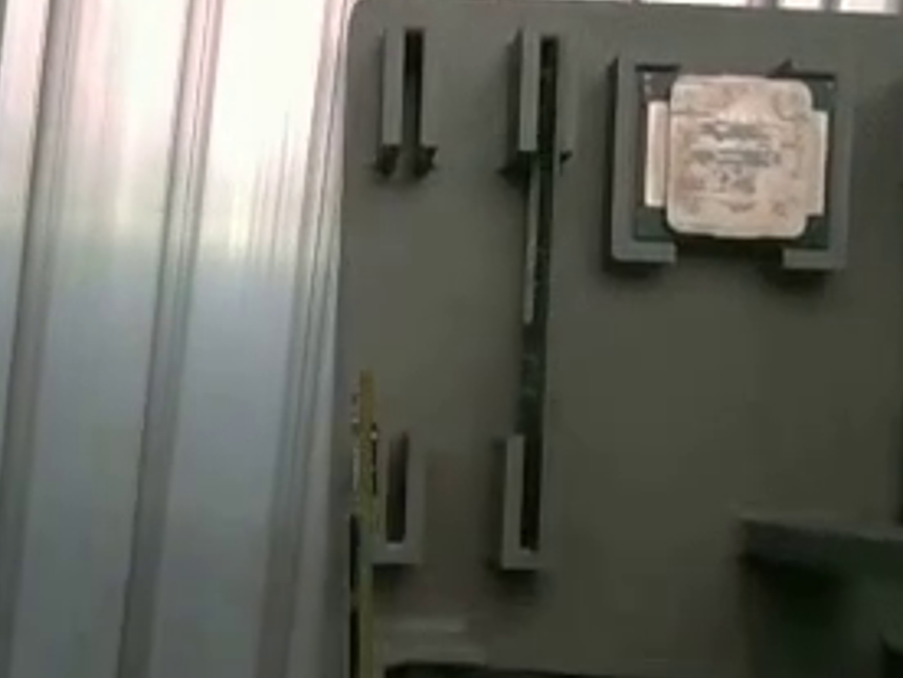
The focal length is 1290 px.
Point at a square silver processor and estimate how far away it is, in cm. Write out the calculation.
Position in the image: (734, 149)
Opposite edges: (646, 158), (826, 158)
Span in the image = 826 - 646 = 180 px
Actual span ≈ 4.9 cm
Depth = focal length × actual span / span in the image = 1290 × 4.9 / 180 = 35.1 cm
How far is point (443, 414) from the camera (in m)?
0.354
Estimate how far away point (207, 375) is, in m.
0.362
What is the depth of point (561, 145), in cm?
33.7
